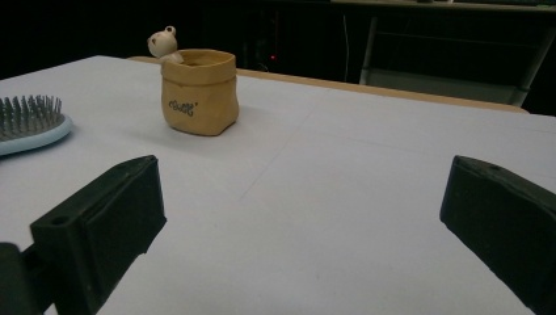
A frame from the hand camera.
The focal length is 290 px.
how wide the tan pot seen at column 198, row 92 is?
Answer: 7.7 cm
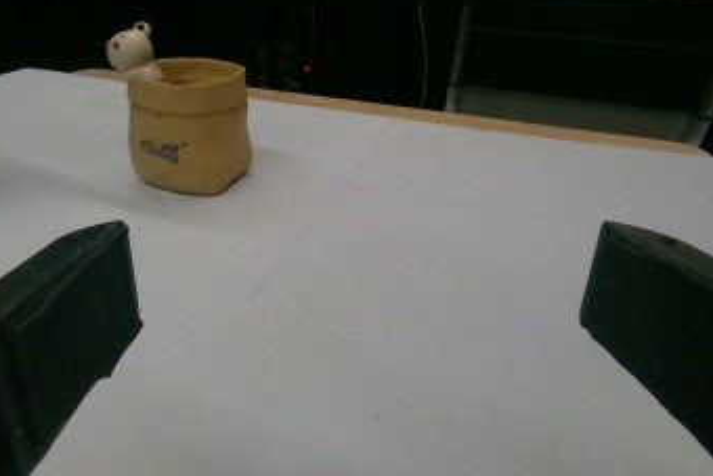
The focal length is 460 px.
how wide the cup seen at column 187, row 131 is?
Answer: 7.8 cm
